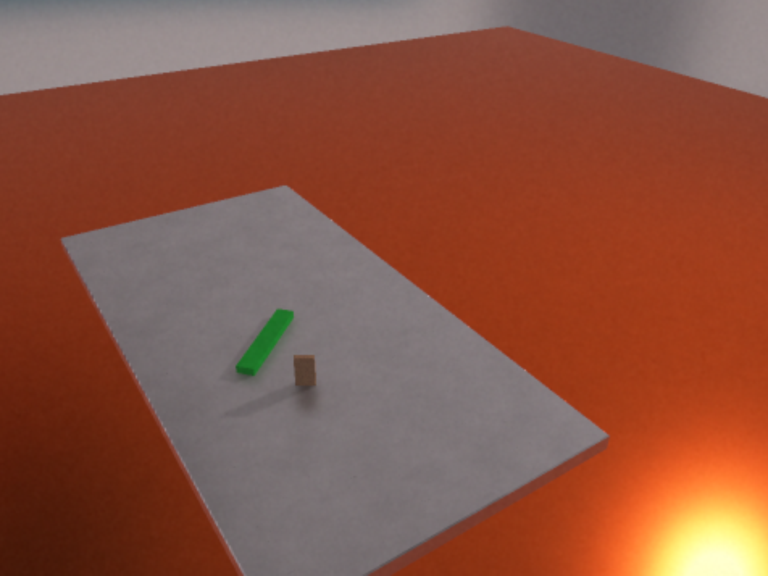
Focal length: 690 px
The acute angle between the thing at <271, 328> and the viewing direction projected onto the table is 15°.
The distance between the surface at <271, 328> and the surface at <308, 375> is 16 centimeters.
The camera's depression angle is 32°.
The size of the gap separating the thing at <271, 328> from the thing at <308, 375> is 7 centimeters.
